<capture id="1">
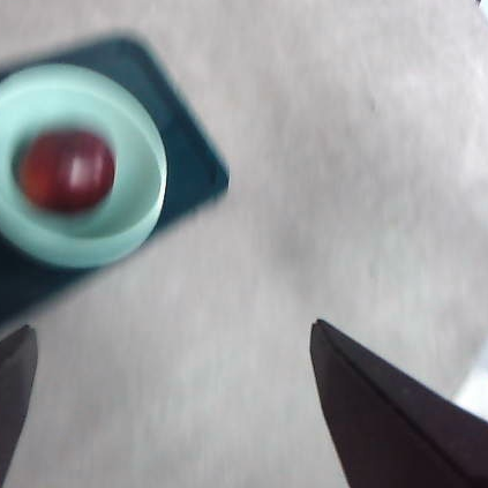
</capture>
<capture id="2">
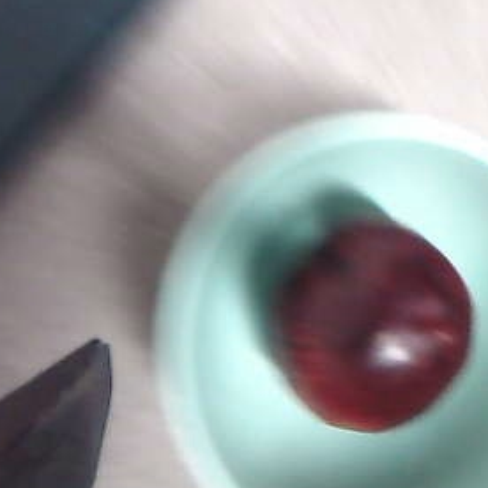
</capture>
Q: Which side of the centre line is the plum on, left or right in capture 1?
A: left
